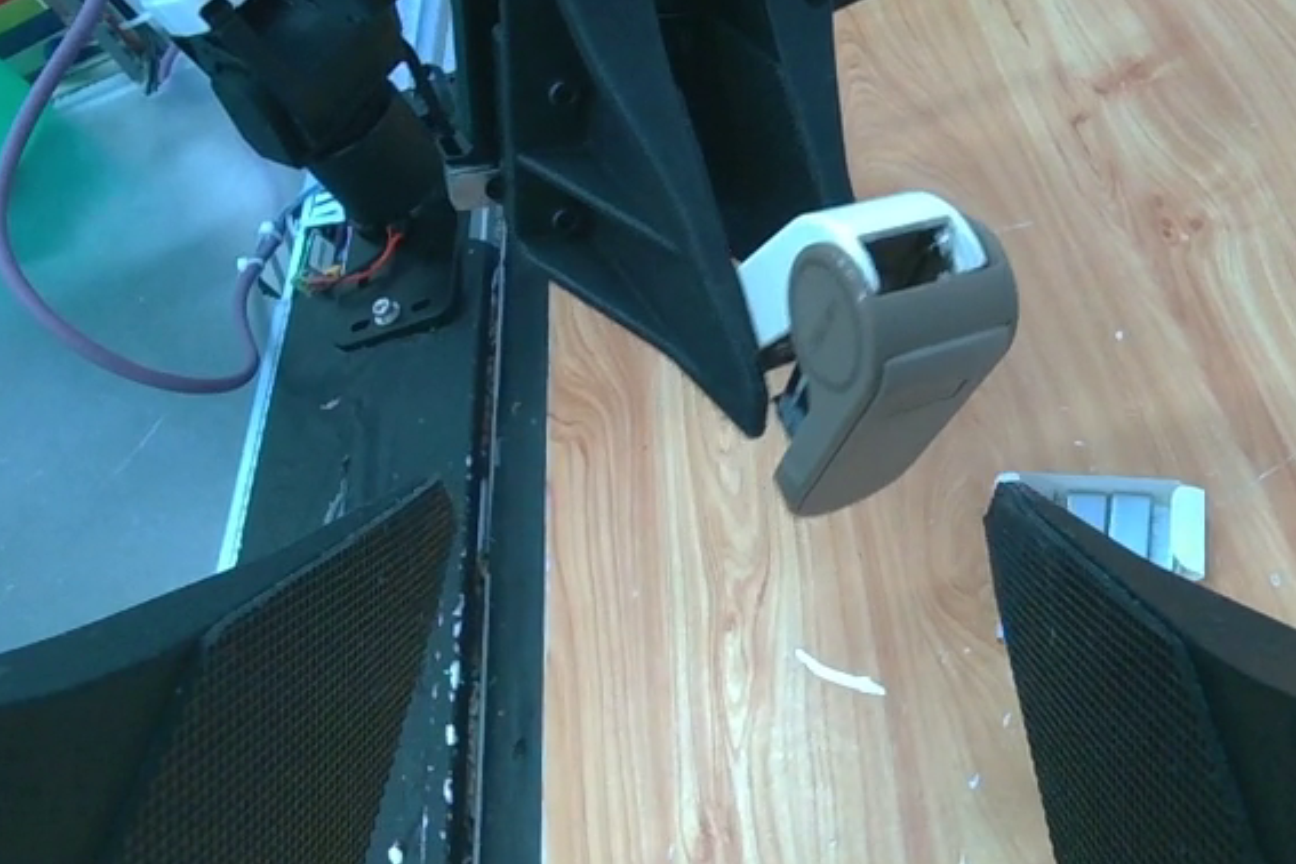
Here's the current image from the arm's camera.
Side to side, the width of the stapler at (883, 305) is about 3 cm.
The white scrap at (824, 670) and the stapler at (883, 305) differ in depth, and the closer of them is the stapler.
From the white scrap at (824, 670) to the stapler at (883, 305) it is 22 cm.
